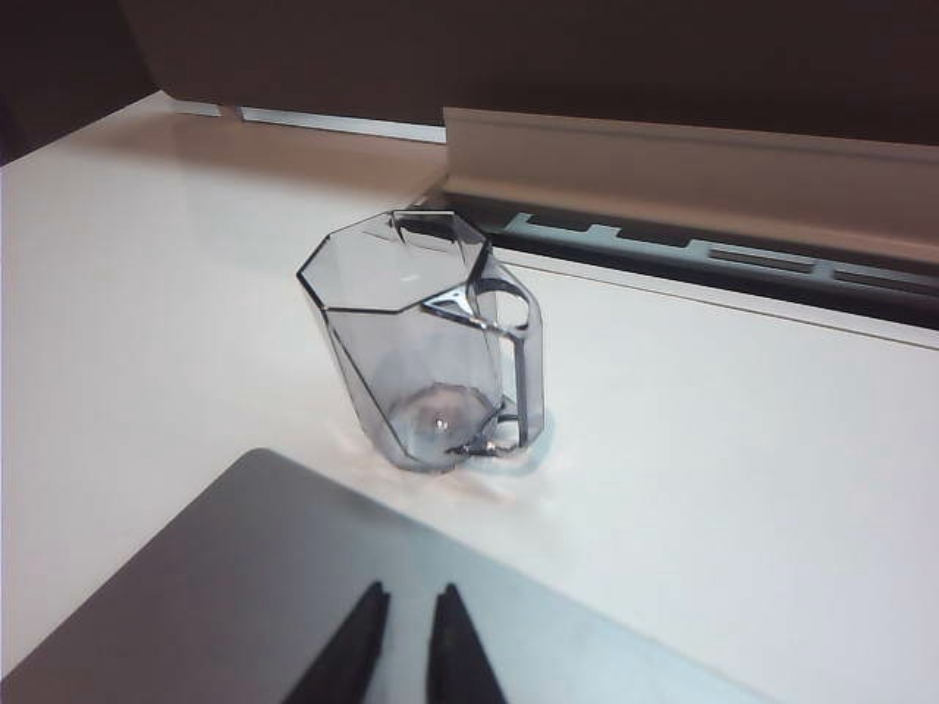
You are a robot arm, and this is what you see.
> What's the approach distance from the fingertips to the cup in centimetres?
15.9 cm in the pointing direction.
